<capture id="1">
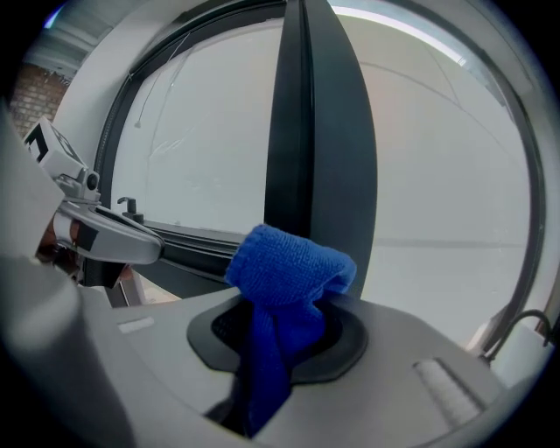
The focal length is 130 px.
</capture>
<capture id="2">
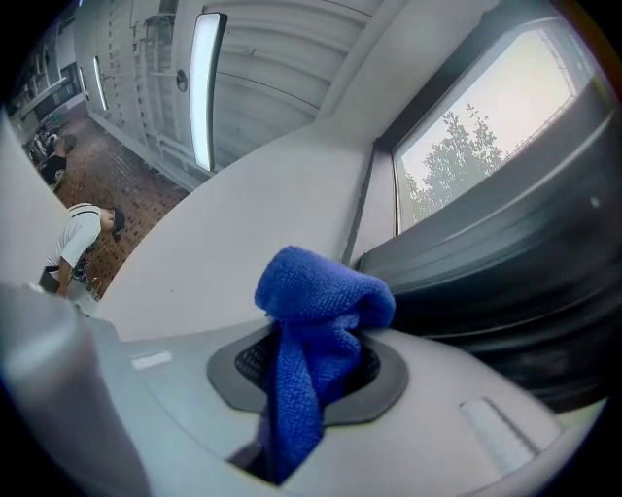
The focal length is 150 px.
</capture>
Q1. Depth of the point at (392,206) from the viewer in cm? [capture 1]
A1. 18.6cm

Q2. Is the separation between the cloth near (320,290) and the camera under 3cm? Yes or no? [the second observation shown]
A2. no

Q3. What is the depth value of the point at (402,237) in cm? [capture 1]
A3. 18.6cm

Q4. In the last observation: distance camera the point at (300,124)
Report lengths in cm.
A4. 95.1cm

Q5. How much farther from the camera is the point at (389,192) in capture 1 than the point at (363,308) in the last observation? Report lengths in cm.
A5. 10.1cm

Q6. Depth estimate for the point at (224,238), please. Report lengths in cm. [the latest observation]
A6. 18.9cm

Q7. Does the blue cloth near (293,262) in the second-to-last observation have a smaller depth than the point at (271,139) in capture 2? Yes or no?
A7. yes

